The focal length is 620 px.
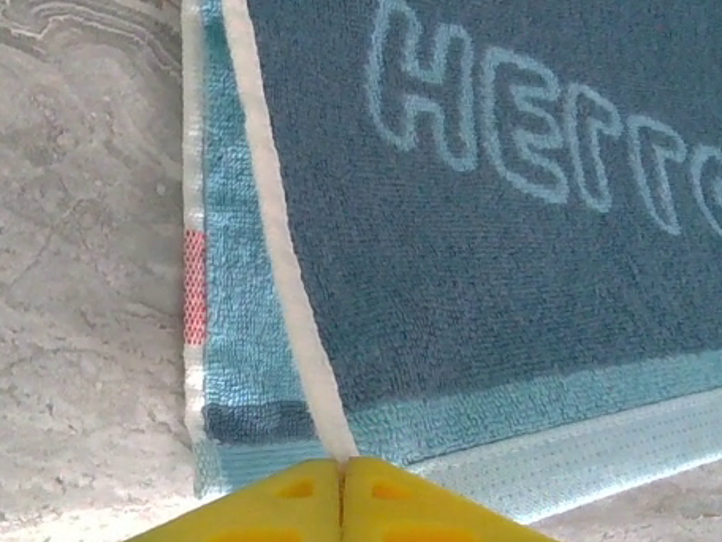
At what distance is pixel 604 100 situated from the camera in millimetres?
211

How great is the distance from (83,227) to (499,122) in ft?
0.400

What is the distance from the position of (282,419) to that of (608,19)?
17.1 centimetres

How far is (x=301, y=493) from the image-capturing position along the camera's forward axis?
0.081 m

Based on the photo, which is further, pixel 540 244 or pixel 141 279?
pixel 540 244

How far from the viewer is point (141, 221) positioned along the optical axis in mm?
151

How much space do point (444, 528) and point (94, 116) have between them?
0.122 metres

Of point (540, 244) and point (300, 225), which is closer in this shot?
point (300, 225)

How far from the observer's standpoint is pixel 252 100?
0.155 m

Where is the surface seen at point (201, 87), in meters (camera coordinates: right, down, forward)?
(-0.040, -0.046, 0.154)

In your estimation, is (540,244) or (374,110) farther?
(540,244)

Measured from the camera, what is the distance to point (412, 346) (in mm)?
162

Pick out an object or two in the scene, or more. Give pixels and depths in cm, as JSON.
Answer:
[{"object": "towel", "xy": [529, 119], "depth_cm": 19.5}]

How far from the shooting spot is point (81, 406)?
147mm

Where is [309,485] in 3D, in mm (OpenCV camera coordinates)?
(-7, 28, 81)

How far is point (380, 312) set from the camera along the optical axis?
16.2 cm

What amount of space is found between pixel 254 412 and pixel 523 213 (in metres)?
0.099

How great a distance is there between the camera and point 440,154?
0.587ft
